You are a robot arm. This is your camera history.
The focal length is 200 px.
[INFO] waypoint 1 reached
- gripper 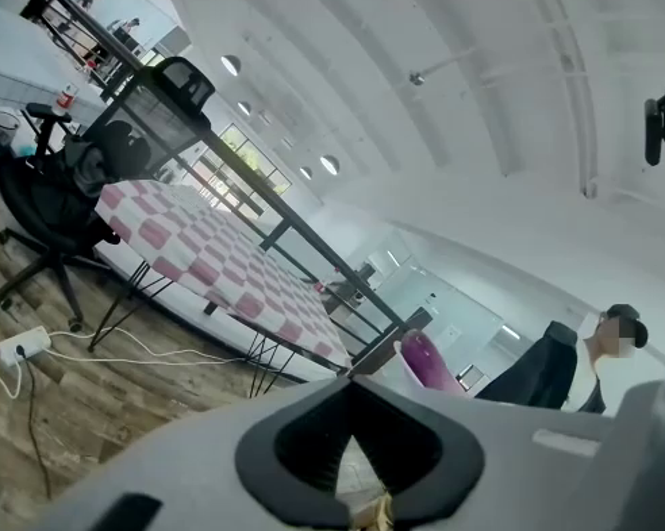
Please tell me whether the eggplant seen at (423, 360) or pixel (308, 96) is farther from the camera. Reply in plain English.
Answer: Pixel (308, 96) is farther.
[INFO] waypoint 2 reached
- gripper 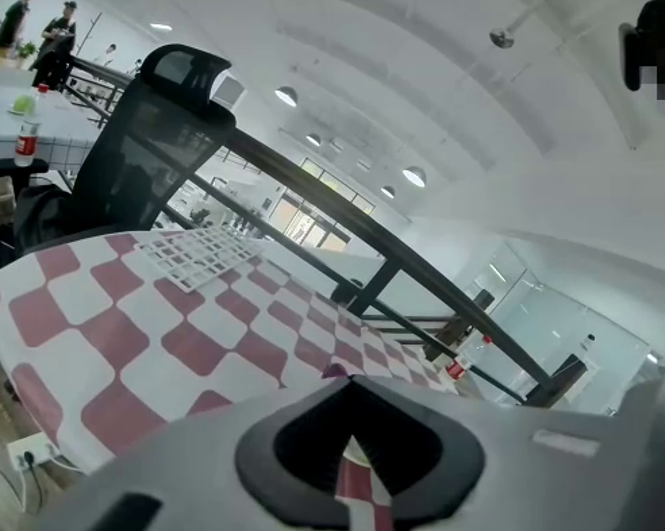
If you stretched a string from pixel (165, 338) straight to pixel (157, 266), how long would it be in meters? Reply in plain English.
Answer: Straight line: 0.17 m.
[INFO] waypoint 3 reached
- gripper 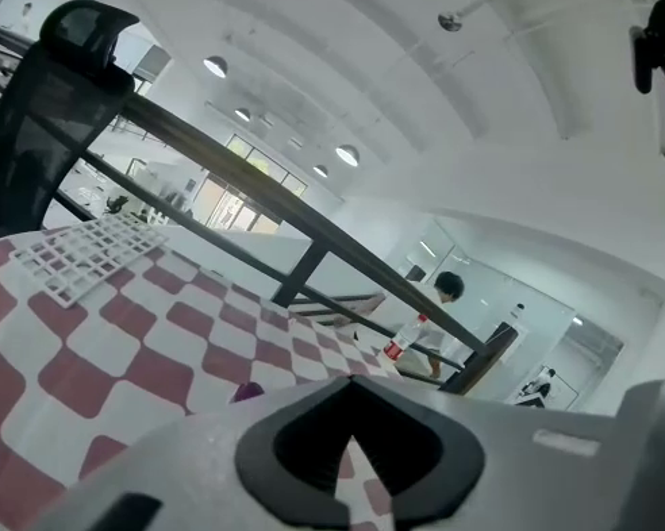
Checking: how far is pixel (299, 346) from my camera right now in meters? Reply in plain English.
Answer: About 0.51 m.
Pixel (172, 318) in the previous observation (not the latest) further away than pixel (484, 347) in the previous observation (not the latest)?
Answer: nope
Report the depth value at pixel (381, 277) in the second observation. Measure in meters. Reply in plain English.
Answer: Roughly 0.76 m.
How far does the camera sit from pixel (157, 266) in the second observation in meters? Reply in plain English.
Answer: I'd say 0.34 m.
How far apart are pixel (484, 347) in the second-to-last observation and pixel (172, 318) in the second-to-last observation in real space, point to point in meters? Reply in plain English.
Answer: It's about 0.91 m.
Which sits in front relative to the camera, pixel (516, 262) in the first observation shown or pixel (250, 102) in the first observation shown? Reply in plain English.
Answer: Pixel (516, 262) in the first observation shown is nearer the lens.
